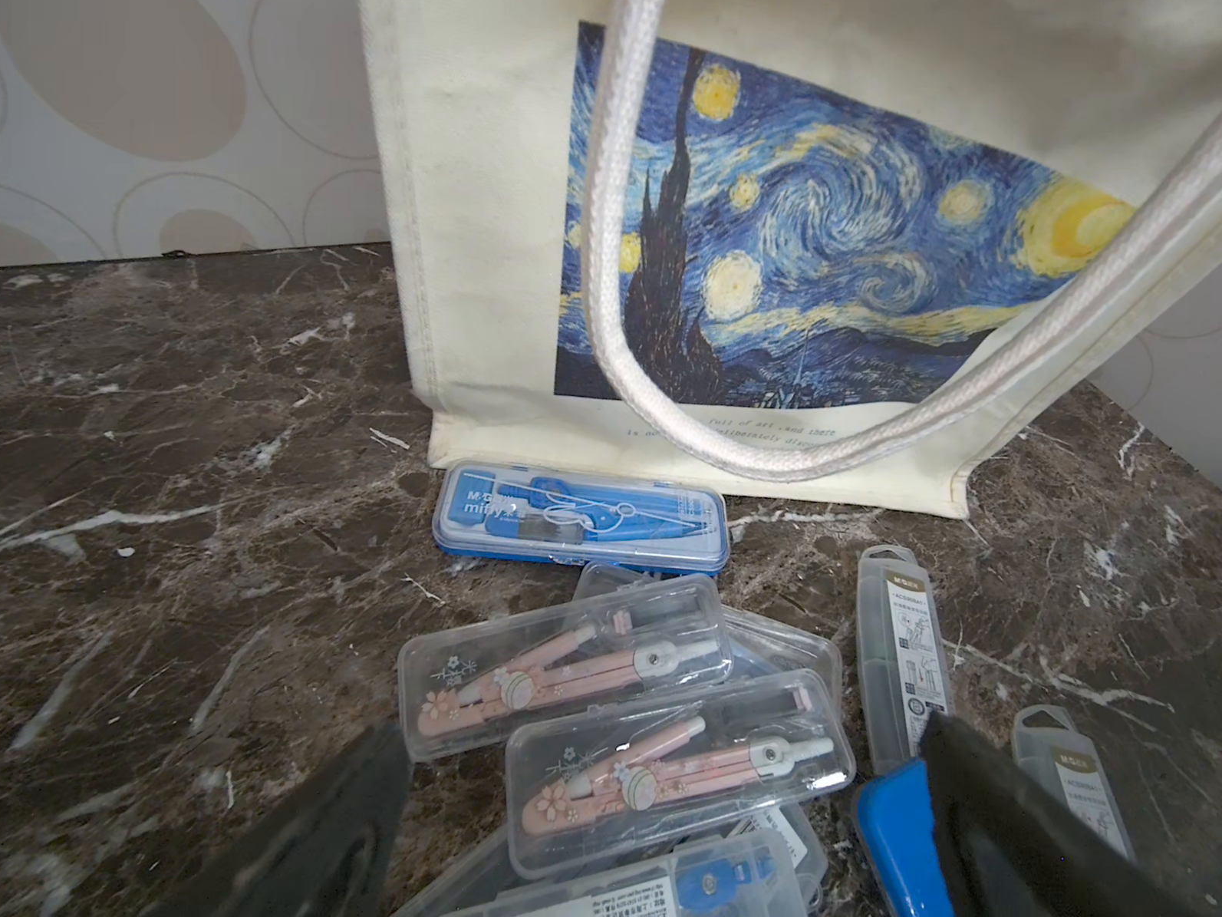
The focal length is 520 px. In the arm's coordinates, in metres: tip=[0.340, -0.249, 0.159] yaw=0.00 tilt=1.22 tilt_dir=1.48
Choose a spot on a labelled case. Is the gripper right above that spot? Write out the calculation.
Labelled case: at (631, 774)
Going straight down, the gripper lands at: (588, 846)
Error right in the picture: about 0.014 m
Error up in the picture: about 0.020 m
Picture right, in the arm's axes = (cos(yaw), sin(yaw)) = (cos(0.00), sin(0.00)) = (1.000, 0.000)
Picture up, in the arm's axes = (-sin(yaw), cos(yaw)) = (0.000, 1.000)
Move = error right * picture right + error up * picture up = 0.014 * (1.000, 0.000) + 0.020 * (0.000, 1.000) = (0.014, 0.020) m
Target = tip + move = (0.340, -0.249) + (0.014, 0.020) = (0.354, -0.229) m
Length of the move = sqrt(0.014^2 + 0.020^2) = 0.024 m
Lined up (within 0.02 m)? 0.024 >= 0.02, so no
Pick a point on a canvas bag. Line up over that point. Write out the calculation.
Canvas bag: at (923, 151)
Going straight down, the gripper lands at: (588, 846)
Error right in the picture: about 0.089 m
Error up in the picture: about 0.185 m
Picture right, in the arm's axes = (cos(yaw), sin(yaw)) = (cos(0.00), sin(0.00)) = (1.000, 0.000)
Picture up, in the arm's axes = (-sin(yaw), cos(yaw)) = (0.000, 1.000)
Move = error right * picture right + error up * picture up = 0.089 * (1.000, 0.000) + 0.185 * (0.000, 1.000) = (0.089, 0.185) m
Target = tip + move = (0.340, -0.249) + (0.089, 0.185) = (0.429, -0.064) m
Length of the move = sqrt(0.089^2 + 0.185^2) = 0.205 m
Lined up before the move (within 0.02 m)? 0.205 >= 0.02, so no
